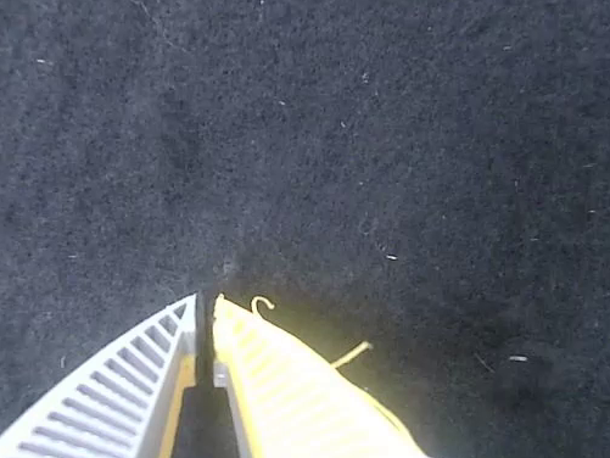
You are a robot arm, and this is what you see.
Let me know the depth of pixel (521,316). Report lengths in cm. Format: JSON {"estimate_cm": 14.2}
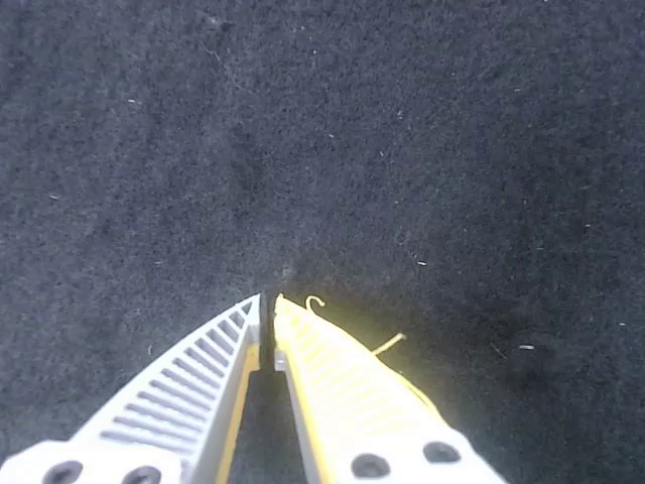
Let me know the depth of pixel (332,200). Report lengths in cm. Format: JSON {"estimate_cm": 13.4}
